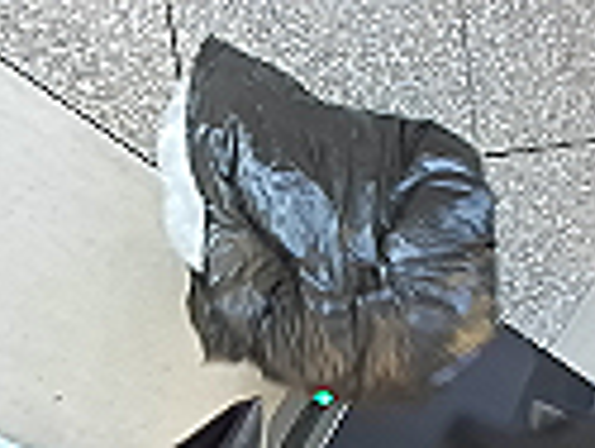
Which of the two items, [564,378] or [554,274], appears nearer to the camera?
[564,378]

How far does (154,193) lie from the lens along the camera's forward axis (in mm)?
756

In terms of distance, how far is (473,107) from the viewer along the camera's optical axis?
0.880 meters

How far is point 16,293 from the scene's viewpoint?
2.422 feet

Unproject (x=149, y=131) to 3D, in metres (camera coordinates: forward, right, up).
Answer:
(0.713, -0.237, 0.150)

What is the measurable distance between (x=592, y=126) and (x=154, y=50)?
0.884m

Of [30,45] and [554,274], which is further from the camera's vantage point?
[554,274]

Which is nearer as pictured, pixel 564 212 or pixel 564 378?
pixel 564 378

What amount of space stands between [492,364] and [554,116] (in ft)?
1.848

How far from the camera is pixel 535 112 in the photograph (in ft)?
2.853

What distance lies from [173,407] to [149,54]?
0.624 metres

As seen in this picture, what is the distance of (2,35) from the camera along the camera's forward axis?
66.4cm

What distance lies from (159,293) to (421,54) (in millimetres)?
682

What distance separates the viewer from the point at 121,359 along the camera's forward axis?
0.790 m

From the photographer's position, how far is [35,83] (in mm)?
691

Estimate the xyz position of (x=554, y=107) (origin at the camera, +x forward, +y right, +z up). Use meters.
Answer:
(0.873, 0.538, 0.245)

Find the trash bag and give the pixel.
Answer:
(345,226)

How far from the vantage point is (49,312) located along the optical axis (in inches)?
29.59
